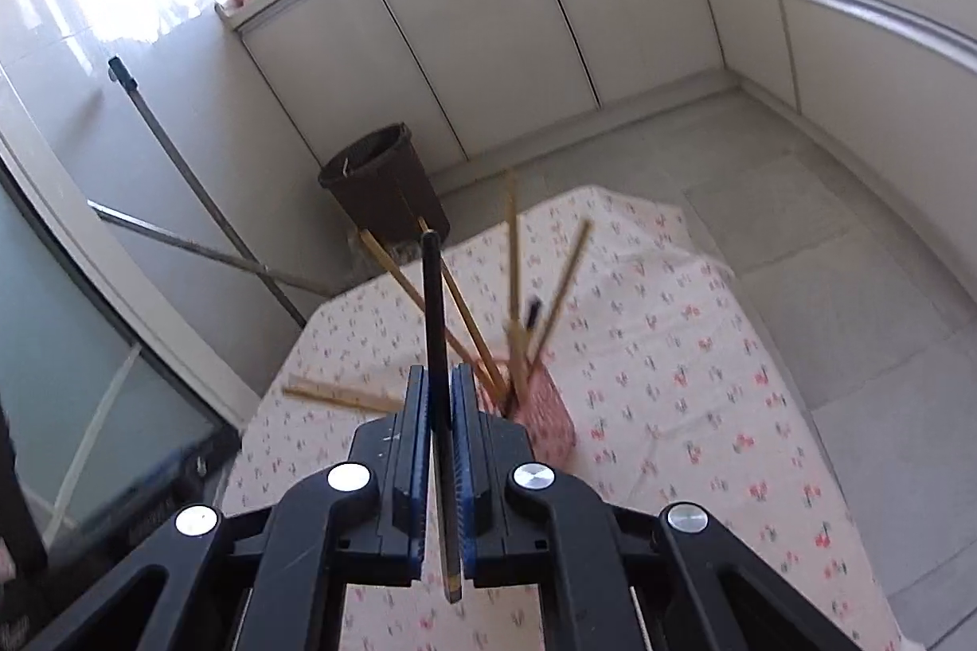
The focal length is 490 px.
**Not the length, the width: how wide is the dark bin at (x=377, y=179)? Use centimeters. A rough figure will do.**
22

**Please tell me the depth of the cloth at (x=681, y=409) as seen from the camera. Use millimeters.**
365

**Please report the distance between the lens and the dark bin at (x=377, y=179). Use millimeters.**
1114

